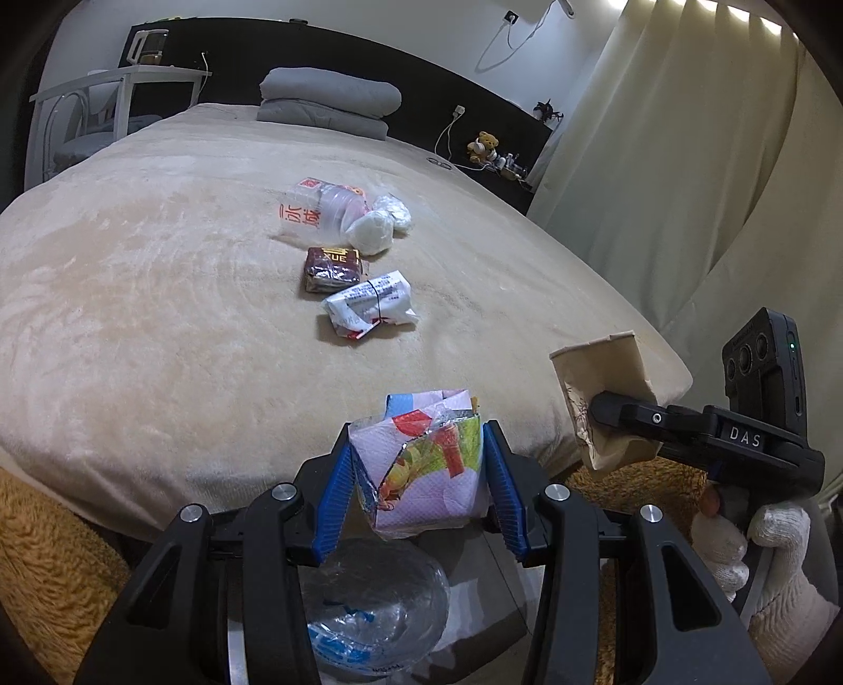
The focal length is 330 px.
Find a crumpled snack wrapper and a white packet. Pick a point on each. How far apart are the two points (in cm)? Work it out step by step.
Crumpled snack wrapper: pixel (422, 475), depth ≈ 10.3 cm
White packet: pixel (369, 306), depth ≈ 25.7 cm
Difference across the image ≈ 8.8 cm
Depth difference = 25.7 - 10.3 = 15.4 cm
Distance = √(difference across the image² + depth difference²) = √(8.8² + 15.4²) = 17.7 cm
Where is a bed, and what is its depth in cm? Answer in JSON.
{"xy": [158, 316], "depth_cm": 18.4}
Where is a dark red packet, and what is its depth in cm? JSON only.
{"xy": [332, 269], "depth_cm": 27.2}
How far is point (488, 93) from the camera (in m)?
1.65
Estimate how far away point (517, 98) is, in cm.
176.5
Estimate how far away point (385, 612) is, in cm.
43.5
